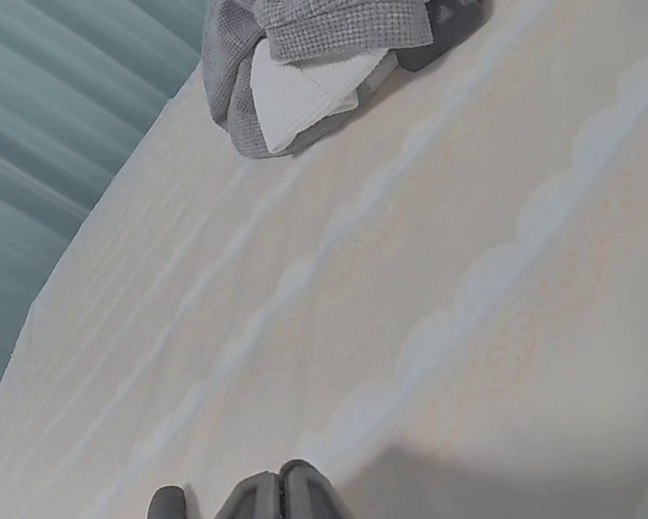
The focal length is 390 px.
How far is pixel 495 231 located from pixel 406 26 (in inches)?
4.46

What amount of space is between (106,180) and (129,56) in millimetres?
480

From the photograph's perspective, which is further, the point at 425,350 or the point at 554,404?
the point at 425,350

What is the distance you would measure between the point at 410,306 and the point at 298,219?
0.10 metres

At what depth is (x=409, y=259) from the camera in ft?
0.48

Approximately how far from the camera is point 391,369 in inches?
4.98

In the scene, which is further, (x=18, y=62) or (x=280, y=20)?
(x=18, y=62)

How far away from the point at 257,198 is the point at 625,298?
0.22m

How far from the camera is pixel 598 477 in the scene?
72mm

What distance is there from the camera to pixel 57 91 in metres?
1.12

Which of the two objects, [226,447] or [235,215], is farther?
[235,215]

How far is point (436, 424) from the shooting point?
0.11m

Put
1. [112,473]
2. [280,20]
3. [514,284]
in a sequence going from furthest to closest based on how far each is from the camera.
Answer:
1. [112,473]
2. [280,20]
3. [514,284]

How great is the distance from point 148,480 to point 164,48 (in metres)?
1.37

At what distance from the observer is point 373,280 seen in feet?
0.50

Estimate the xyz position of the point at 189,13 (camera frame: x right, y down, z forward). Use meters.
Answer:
(-0.428, -0.831, 1.132)

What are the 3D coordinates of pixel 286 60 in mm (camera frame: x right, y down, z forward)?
(-19, -112, 206)

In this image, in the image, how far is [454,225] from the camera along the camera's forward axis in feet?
0.46

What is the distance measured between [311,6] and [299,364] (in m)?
0.17

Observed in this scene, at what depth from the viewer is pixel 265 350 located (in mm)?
174

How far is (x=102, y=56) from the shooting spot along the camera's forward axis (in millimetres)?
1110

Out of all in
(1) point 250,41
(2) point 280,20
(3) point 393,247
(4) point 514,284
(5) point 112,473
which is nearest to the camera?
(4) point 514,284

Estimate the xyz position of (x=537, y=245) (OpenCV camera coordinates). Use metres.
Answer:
(0.065, -0.005, 0.113)
